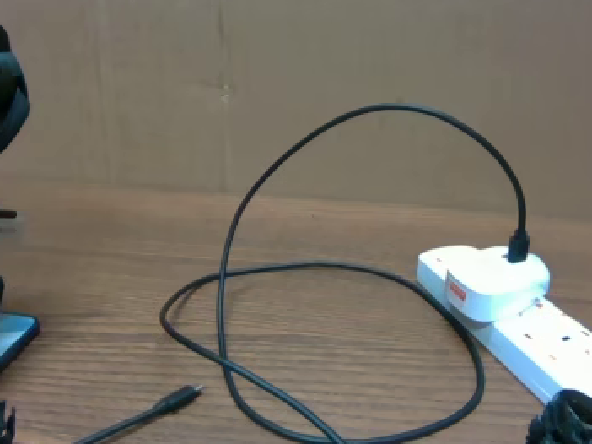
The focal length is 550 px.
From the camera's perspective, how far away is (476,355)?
38.4 cm

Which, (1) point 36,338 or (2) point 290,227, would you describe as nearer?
(1) point 36,338

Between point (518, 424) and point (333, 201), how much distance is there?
0.342m

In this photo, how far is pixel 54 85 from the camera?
62.9 centimetres

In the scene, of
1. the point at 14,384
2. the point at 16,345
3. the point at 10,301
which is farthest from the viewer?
the point at 10,301

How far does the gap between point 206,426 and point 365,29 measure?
40.7 cm

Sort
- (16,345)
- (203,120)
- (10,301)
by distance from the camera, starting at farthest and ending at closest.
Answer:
(203,120) > (10,301) > (16,345)

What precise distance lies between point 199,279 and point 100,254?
0.115 meters

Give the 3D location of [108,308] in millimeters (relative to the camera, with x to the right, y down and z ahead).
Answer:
(-150, 69, 434)

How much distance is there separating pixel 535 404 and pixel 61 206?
50.6cm

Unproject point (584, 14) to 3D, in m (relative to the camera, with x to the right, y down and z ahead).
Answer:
(0.271, -0.195, 0.515)

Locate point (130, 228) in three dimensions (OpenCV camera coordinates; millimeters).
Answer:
(-171, 7, 561)

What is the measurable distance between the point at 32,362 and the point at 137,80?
1.145 ft

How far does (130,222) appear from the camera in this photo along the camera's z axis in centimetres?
57.3

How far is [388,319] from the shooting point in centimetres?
42.5

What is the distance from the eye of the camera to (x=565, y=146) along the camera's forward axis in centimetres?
56.7

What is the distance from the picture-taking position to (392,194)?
61.9 centimetres

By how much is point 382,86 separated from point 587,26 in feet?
0.652

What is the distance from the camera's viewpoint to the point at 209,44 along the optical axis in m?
0.582

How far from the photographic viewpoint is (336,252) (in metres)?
0.521

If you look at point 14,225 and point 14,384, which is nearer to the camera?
point 14,384

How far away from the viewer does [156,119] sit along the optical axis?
0.626m
